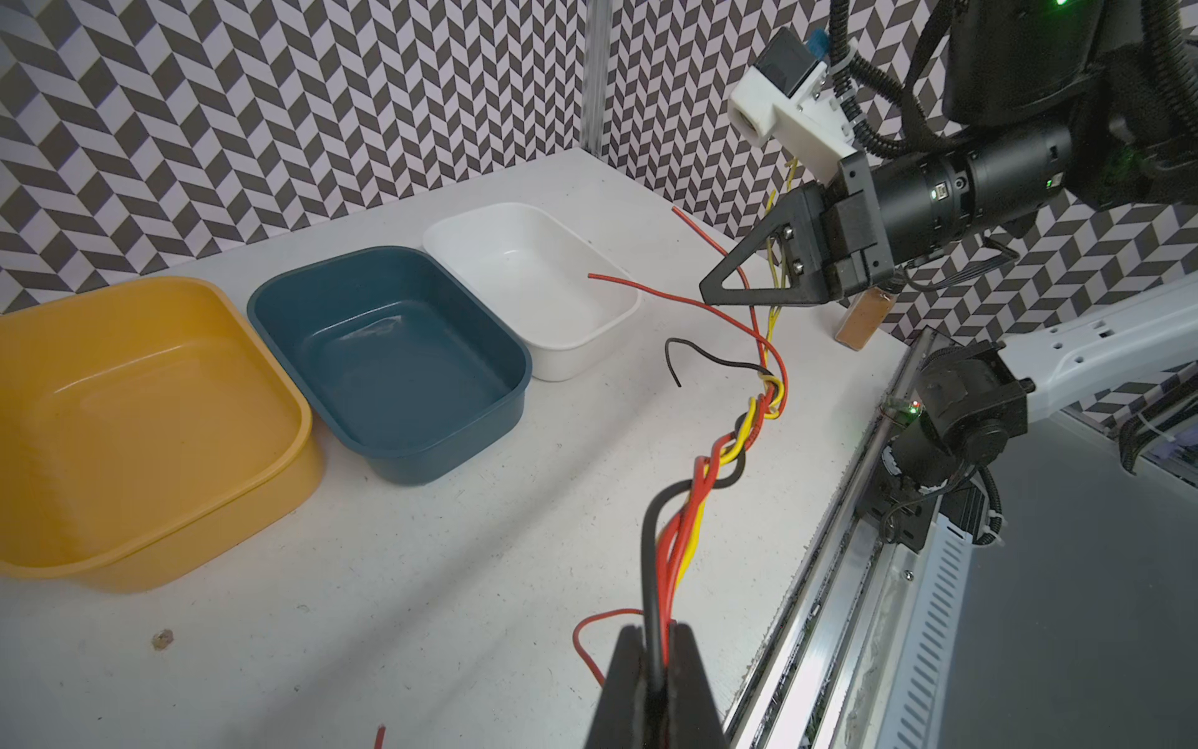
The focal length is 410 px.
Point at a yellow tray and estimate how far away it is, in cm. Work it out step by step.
Position in the image: (160, 450)
Opposite edges: (161, 278), (161, 584)
Span in the image = 584 - 278 = 306 px
Actual span ≈ 26.2 cm
Depth = focal length * actual span / span in the image = 410 * 26.2 / 306 = 35.1 cm
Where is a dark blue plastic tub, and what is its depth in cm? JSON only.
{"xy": [409, 367], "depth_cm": 46.6}
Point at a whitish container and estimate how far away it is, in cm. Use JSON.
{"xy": [505, 248], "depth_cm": 61.1}
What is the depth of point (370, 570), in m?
0.34
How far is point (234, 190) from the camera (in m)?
0.51
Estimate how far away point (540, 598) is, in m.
0.35
